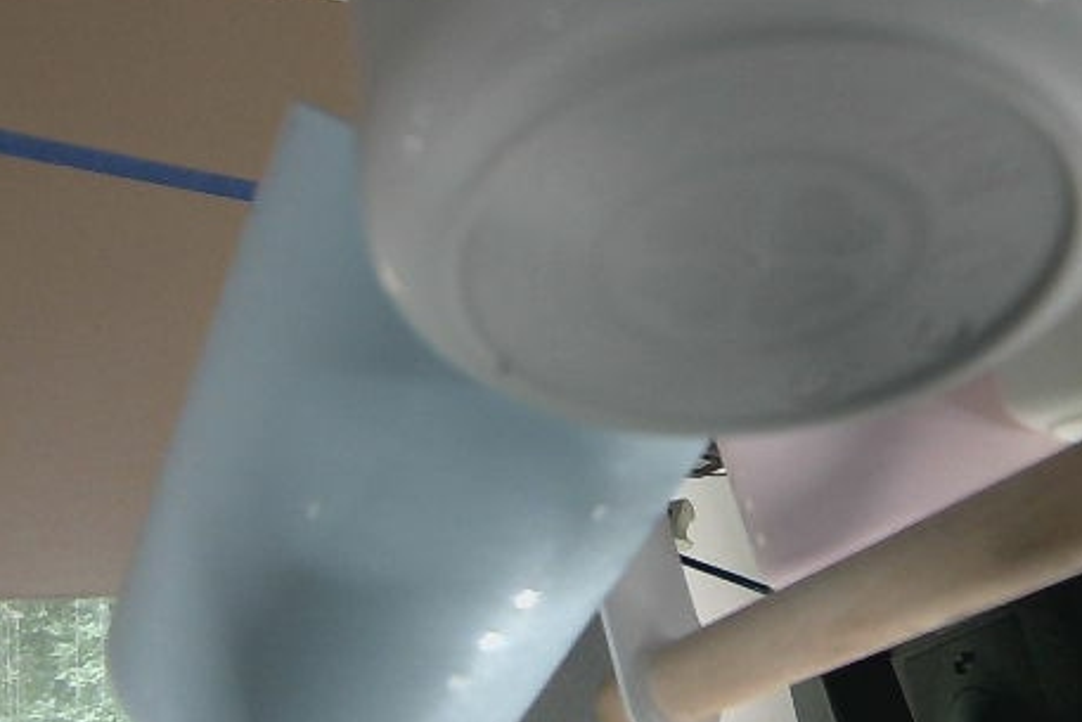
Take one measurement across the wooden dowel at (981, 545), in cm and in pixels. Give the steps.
Real span ~ 1.3 cm
Edges: (960, 503), (1010, 603)
Span in the image = sqrt((1010 - 960)**2 + (603 - 503)**2) = 112 px
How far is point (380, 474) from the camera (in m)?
0.11
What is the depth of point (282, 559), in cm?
12.2
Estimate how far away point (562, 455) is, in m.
0.11
